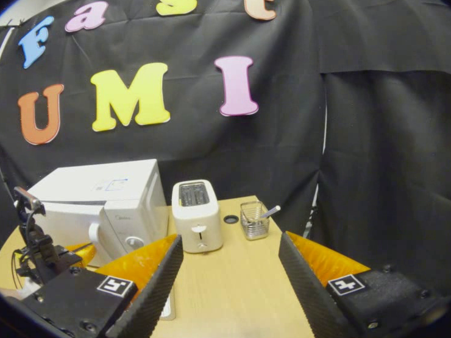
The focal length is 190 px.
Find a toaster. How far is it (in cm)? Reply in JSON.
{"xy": [195, 215], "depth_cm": 46.3}
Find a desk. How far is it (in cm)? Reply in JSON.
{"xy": [227, 297], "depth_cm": 35.4}
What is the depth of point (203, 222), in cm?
47.2
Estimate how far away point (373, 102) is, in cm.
55.3
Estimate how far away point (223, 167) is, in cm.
88.6
